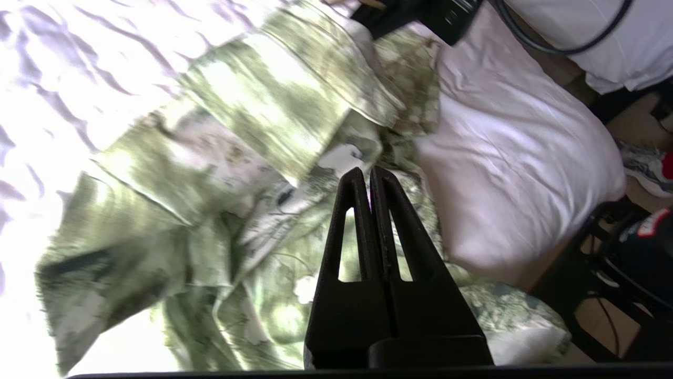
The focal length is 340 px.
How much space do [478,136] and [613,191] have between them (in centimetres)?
24.5

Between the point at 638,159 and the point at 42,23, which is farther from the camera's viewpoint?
the point at 638,159

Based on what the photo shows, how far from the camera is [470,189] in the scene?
0.453 m

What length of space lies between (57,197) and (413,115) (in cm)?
44.2

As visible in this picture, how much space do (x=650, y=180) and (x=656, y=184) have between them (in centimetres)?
2.0

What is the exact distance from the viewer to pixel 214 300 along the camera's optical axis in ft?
1.176

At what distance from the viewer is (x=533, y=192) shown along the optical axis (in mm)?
461

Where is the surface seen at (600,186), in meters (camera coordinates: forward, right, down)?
(0.503, 0.391, -0.012)

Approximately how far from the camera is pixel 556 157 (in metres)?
0.479

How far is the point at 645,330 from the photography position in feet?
1.273

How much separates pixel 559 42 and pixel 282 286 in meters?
1.089

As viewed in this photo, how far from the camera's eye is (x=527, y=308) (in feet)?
1.118

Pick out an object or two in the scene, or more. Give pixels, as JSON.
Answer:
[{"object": "shirt", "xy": [236, 158]}]

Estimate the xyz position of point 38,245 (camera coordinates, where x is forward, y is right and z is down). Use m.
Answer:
(0.358, -0.316, 0.054)

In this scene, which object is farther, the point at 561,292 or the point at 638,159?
the point at 638,159

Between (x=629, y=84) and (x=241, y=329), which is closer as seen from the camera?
(x=241, y=329)

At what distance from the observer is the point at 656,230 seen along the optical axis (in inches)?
14.81

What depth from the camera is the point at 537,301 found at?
34.2 centimetres
